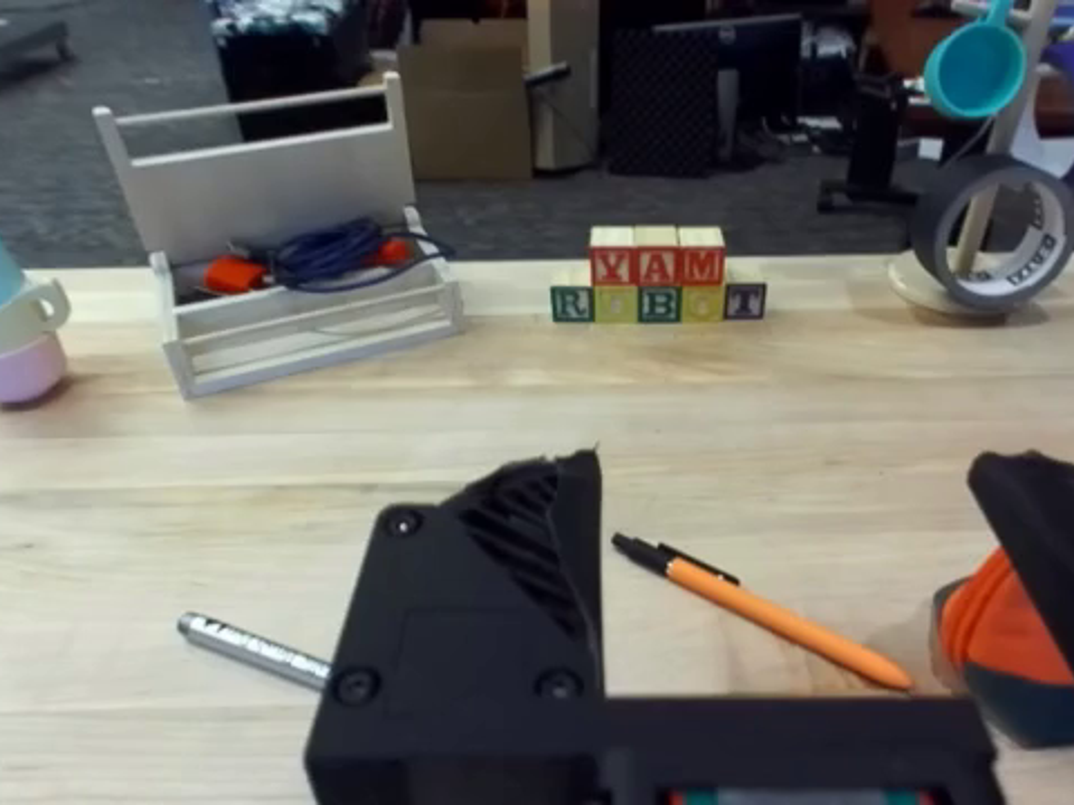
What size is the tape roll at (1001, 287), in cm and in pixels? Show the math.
True size ≈ 10.3 cm
Opposite edges: (920, 196), (1062, 267)
Size in the image = √((1062 - 920)² + (267 - 196)²) = 159 px
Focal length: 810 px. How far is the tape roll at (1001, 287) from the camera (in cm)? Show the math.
Distance from the camera = focal length · true size / size in the image = 810 · 10.3 / 159 = 52.5 cm
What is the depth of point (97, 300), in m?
0.613
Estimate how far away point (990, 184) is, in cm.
51.6
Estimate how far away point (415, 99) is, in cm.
299.0
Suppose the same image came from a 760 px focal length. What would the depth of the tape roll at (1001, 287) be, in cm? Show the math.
Distance from the camera = focal length · true size / size in the image = 760 · 10.3 / 159 = 49.2 cm
